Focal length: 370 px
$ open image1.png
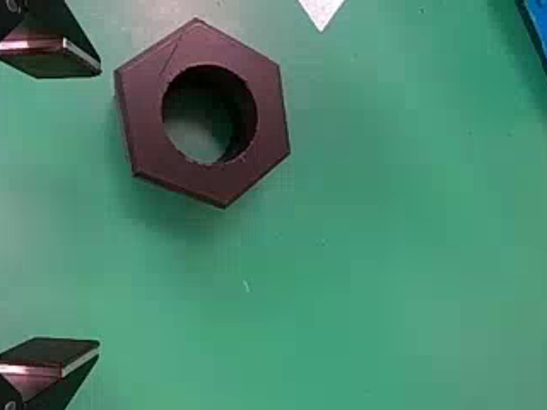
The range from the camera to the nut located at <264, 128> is 206 mm.
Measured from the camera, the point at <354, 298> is 297 mm away.
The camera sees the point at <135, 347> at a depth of 236 mm.
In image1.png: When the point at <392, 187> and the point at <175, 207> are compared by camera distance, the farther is the point at <392, 187>.
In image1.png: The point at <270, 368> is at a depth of 272 mm.
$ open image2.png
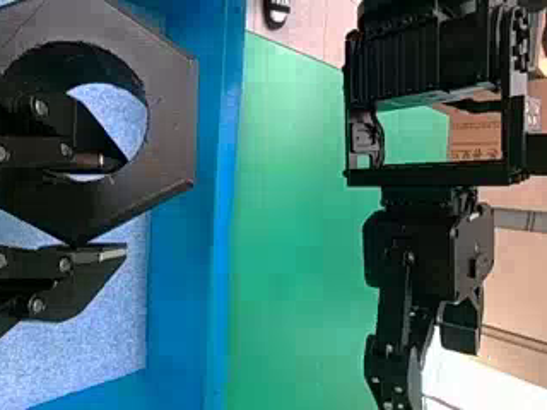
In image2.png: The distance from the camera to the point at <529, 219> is 2004 mm.
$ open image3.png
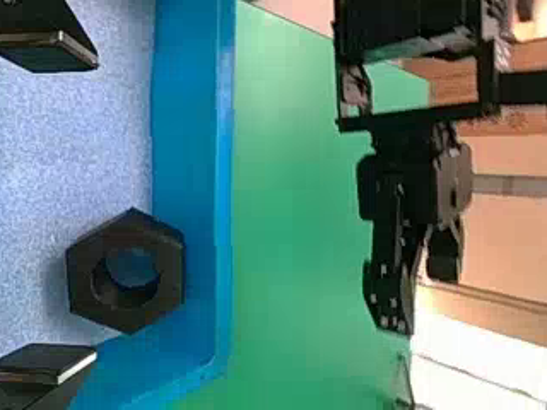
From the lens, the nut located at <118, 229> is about 295 mm away.
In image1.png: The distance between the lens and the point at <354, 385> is 302 mm.
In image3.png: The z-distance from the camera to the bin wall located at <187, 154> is 330 mm.
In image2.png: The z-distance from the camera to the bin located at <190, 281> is 310 mm.
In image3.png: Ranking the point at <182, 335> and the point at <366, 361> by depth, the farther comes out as the point at <366, 361>.
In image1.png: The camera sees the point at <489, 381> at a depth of 367 mm.
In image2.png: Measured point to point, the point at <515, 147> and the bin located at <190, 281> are 247 mm apart.
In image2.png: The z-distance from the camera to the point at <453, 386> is 1864 mm.
